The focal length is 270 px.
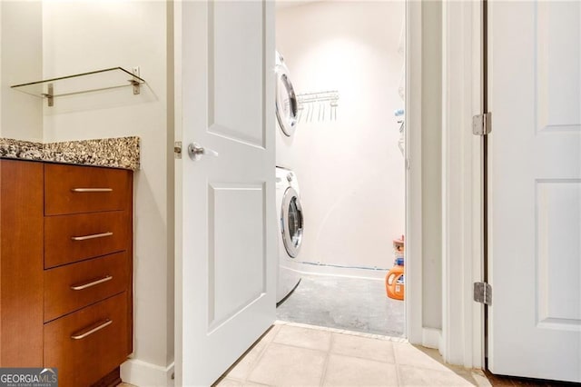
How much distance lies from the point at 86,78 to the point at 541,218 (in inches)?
76.3

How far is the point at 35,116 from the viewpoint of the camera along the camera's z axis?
120 centimetres

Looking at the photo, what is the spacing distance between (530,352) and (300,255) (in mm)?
1766

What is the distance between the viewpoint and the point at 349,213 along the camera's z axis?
2.51 meters

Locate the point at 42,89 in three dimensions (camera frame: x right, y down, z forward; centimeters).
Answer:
(-114, -48, 122)

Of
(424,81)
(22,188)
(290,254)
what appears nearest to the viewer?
(22,188)

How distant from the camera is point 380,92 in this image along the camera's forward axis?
243 centimetres

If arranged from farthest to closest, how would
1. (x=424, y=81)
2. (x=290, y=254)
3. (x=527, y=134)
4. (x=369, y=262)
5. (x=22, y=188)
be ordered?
(x=369, y=262) > (x=290, y=254) > (x=424, y=81) > (x=527, y=134) > (x=22, y=188)

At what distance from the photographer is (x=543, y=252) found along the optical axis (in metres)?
1.03

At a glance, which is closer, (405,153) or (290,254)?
(405,153)

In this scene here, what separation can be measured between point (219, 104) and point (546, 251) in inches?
54.7

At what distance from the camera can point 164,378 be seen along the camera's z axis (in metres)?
1.02

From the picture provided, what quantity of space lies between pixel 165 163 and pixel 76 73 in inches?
24.8

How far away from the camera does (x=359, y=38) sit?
97.7 inches

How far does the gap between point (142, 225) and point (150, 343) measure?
466 millimetres

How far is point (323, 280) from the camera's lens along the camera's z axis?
7.87 feet

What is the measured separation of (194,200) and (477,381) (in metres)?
1.32

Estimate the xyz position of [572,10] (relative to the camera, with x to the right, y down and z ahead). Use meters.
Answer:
(1.07, -0.69, 1.00)

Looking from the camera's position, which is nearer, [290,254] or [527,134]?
[527,134]

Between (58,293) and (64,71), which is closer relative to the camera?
(58,293)

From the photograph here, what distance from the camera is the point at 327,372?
1.11 m

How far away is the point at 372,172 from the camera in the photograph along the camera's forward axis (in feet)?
8.04

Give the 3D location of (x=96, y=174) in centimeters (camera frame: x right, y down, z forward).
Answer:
(-68, -7, 93)
